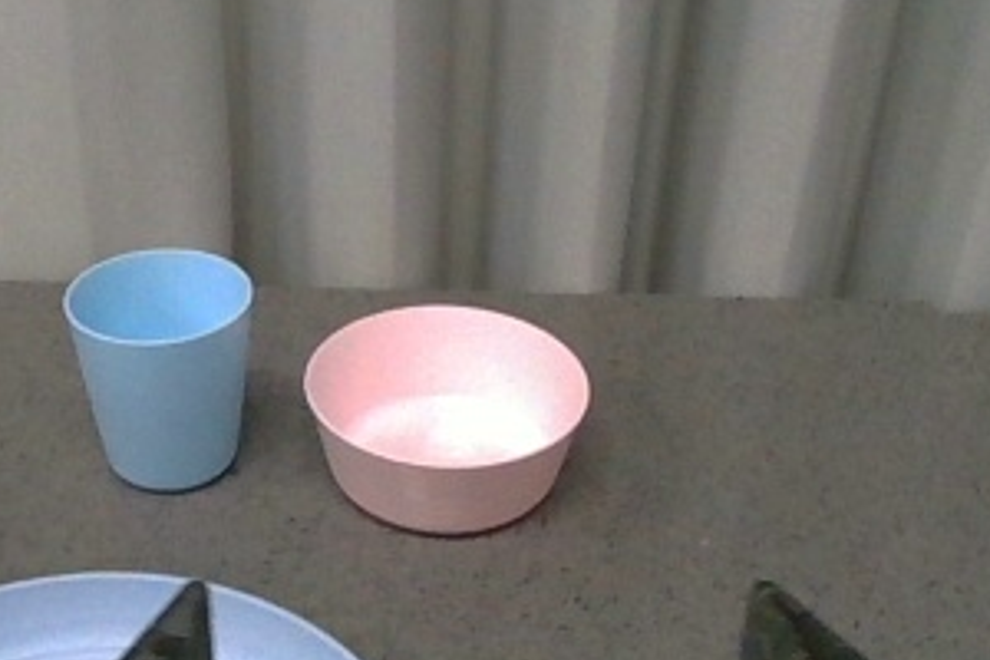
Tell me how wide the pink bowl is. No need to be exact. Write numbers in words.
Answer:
five inches
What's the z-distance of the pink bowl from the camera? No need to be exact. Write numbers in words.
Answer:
twenty-four inches
